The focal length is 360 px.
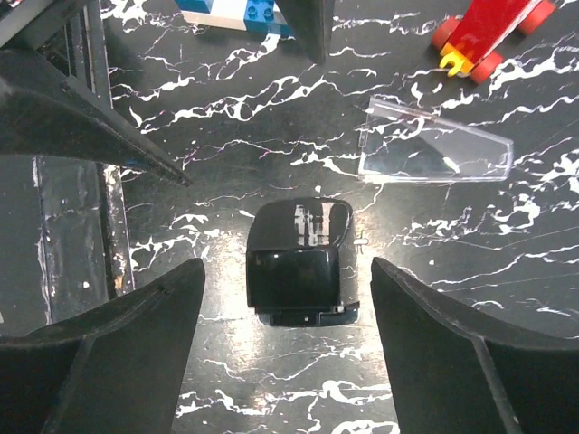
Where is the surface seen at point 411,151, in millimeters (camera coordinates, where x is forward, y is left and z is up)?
(337, -115, 66)

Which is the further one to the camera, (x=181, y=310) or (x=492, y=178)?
(x=492, y=178)

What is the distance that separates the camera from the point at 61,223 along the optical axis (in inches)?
14.39

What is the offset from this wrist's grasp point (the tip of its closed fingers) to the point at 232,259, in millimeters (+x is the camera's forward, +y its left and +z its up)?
(196, 55, -18)

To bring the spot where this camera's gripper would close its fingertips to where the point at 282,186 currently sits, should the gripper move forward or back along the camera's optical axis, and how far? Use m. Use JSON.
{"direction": "forward", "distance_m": 0.196}

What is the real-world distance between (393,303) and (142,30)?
1.273 ft

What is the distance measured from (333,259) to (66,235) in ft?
1.09

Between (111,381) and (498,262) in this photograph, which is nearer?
(111,381)

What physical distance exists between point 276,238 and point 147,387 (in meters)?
0.08

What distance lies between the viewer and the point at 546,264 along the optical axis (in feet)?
1.05

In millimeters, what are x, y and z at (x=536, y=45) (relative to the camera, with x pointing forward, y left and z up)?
(333, -234, 166)

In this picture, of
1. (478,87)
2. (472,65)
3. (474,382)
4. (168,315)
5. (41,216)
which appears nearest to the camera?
(474,382)

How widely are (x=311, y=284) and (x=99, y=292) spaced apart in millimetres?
300

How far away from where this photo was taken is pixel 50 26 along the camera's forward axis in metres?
0.12

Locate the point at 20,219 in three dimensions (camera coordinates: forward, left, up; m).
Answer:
(0.367, 0.282, 0.001)

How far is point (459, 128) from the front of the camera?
13.16 inches

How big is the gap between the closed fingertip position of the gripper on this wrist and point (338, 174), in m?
0.21

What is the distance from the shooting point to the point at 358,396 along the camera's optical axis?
32.7cm

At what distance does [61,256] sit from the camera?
1.192ft

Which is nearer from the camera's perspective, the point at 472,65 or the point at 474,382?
the point at 474,382

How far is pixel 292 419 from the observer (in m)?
0.33

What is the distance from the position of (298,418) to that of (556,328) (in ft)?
0.81

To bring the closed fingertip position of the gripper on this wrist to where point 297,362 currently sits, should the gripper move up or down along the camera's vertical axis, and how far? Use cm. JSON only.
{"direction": "down", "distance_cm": 11.4}

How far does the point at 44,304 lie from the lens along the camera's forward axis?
14.10 inches

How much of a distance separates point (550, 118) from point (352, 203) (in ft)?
0.66

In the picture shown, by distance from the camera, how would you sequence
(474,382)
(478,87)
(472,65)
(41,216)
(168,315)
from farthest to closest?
(41,216) > (478,87) > (472,65) > (168,315) > (474,382)

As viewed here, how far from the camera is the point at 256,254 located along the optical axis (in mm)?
146
